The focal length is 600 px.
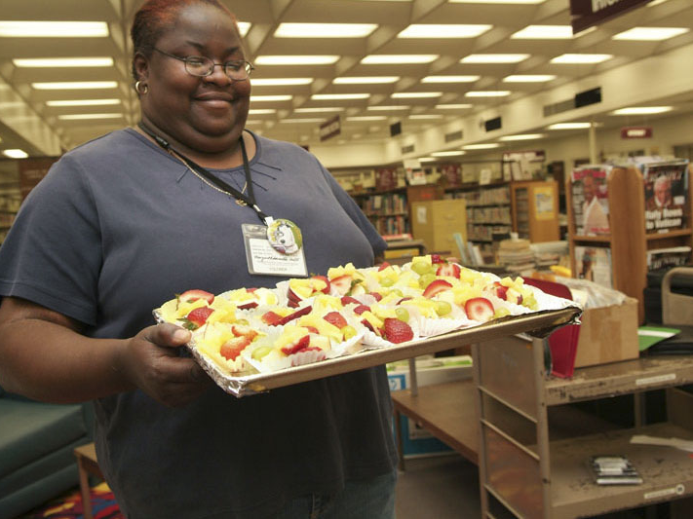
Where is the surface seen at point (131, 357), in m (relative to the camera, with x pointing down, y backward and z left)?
(0.14, -0.83, 0.30)

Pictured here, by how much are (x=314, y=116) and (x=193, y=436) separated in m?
14.0

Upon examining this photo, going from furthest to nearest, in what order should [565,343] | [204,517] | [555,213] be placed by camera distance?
[555,213] > [565,343] > [204,517]

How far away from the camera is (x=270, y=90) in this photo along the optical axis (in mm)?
11208

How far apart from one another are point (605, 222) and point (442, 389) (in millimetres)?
1383

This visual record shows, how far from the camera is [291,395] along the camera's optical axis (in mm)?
1075

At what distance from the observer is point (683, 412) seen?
261cm

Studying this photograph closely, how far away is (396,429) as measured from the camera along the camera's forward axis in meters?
3.75

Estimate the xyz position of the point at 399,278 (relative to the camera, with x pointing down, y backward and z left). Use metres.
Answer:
(0.04, -1.35, -0.12)

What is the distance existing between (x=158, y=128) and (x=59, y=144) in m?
15.2

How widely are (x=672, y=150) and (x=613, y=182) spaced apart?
1239 centimetres

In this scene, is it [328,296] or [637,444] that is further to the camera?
[637,444]

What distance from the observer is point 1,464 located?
324 cm

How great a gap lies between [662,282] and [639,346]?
59 centimetres

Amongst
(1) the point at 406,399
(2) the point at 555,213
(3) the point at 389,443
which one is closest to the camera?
(3) the point at 389,443

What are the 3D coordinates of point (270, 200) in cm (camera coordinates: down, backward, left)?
(-12, -119, 15)

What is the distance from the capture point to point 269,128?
15999 millimetres

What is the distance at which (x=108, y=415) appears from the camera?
1.08 meters

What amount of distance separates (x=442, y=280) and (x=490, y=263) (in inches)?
238

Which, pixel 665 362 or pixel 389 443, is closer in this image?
pixel 389 443

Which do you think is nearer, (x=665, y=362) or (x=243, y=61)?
(x=243, y=61)

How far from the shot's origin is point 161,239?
1018 millimetres

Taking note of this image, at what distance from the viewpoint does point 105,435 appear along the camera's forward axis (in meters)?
1.07
